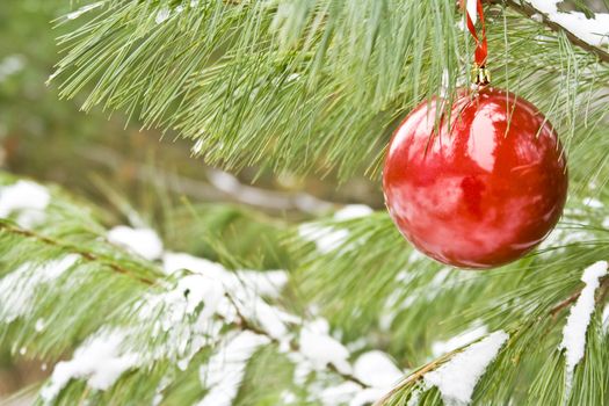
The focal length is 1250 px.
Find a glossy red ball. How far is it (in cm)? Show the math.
Location: (476, 179)
Edges: (385, 200), (564, 158)
Apparent span = √((564 - 385)² + (200 - 158)²) = 184 px
Real span ≈ 8.5 cm
Distance from the camera = focal length × real span / apparent span = 1250 × 8.5 / 184 = 57.7 cm
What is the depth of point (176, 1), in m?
0.575
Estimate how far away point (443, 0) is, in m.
0.526
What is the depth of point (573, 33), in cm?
59.1
